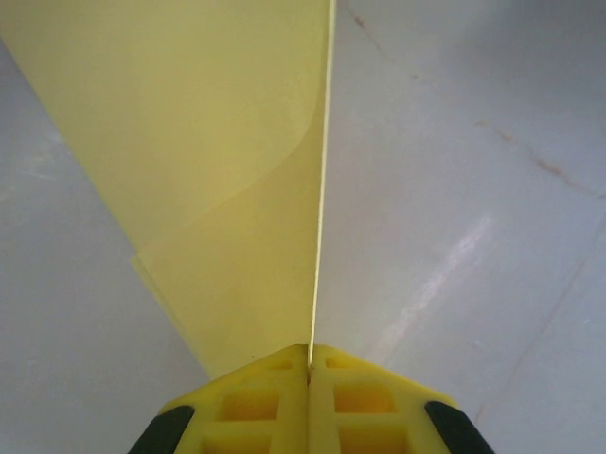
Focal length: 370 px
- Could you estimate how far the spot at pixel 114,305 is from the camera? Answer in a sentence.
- The camera sees the spot at pixel 114,305 at a depth of 10.3 cm.
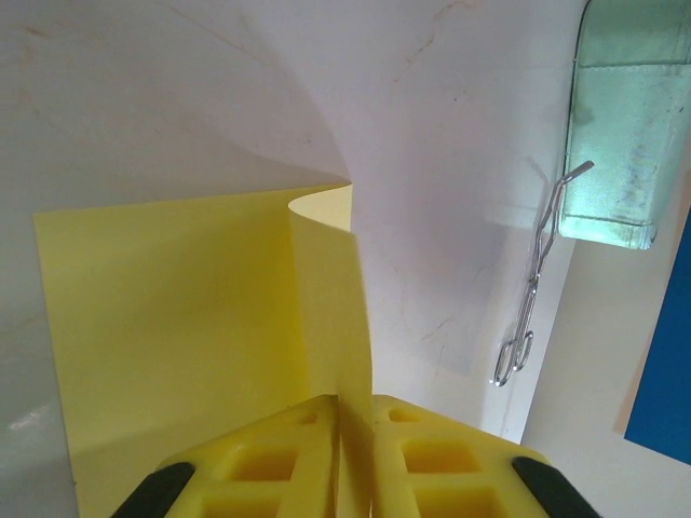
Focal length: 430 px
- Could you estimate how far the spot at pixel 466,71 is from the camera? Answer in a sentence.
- The camera sees the spot at pixel 466,71 at a depth of 20.5 cm.
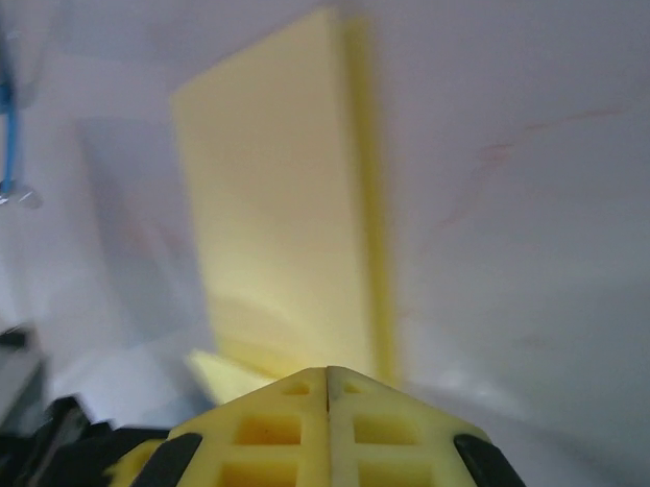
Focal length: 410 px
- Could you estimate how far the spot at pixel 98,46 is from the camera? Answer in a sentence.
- The camera sees the spot at pixel 98,46 at a depth of 22.5 cm.
